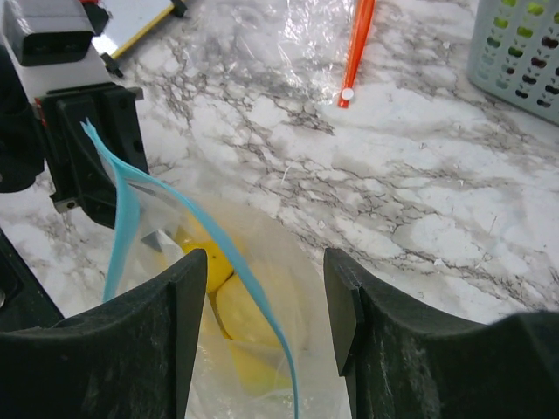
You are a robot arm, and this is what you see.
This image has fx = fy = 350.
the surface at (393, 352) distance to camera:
63 mm
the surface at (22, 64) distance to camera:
221 mm
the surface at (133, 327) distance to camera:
72 mm
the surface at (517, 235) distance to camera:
324 mm
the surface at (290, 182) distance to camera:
406 mm
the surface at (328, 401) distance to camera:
310 mm
